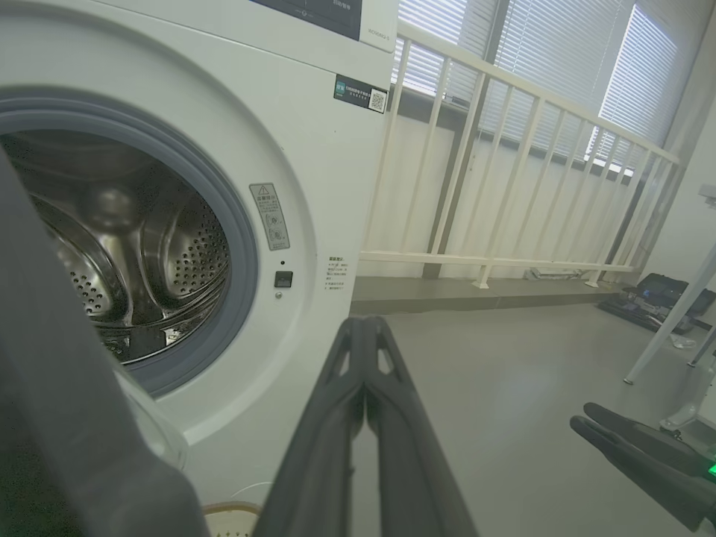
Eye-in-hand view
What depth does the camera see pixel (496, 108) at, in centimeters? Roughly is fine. 132 cm.
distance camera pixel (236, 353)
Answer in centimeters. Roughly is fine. 46 cm.
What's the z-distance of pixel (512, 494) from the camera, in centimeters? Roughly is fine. 74 cm.
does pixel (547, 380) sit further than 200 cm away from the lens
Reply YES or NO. NO.
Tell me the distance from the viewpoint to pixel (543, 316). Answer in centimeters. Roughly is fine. 164 cm.
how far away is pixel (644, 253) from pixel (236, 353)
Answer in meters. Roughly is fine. 2.42 m.
